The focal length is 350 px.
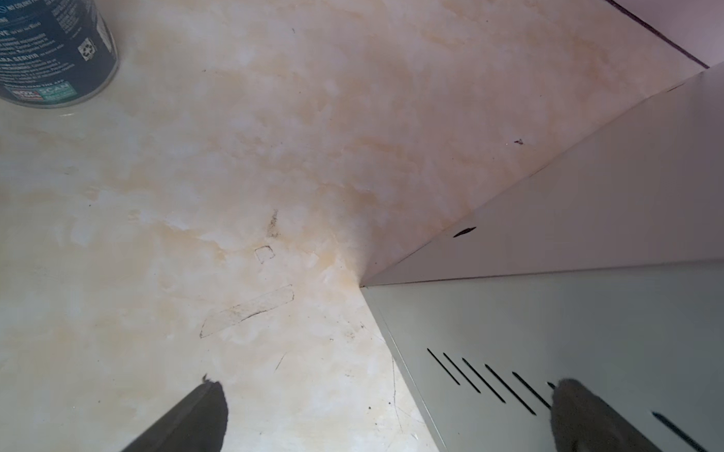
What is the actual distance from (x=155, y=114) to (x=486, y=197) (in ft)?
1.009

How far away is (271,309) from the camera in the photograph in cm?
27.6

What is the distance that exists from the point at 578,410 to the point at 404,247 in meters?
0.239

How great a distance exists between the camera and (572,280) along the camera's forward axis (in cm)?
10.4

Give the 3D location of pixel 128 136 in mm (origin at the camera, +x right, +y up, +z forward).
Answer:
(-171, 62, 264)

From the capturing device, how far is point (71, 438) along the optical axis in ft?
0.756

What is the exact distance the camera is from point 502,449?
0.648 feet

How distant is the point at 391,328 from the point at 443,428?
3.14 inches

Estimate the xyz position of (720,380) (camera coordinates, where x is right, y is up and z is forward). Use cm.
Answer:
(8.7, -3.5, 8.0)

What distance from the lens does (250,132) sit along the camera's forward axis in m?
0.292

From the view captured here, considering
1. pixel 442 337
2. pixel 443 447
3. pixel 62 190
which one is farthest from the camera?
pixel 443 447

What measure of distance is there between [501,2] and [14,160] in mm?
499

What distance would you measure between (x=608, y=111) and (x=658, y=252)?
1.577 ft

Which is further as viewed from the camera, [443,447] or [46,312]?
[443,447]

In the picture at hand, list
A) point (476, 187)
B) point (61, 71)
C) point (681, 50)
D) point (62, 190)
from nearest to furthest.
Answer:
point (61, 71) → point (62, 190) → point (476, 187) → point (681, 50)

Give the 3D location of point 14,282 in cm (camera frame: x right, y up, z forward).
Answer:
(-21.4, -3.2, 23.3)

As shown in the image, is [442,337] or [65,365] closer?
[442,337]

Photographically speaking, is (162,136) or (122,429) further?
(162,136)

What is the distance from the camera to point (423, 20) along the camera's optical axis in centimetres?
37.2

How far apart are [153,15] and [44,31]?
0.108 m

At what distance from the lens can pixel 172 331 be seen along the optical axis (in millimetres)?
254

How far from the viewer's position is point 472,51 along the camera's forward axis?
38.9cm

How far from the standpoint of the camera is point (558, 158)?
15.19 inches
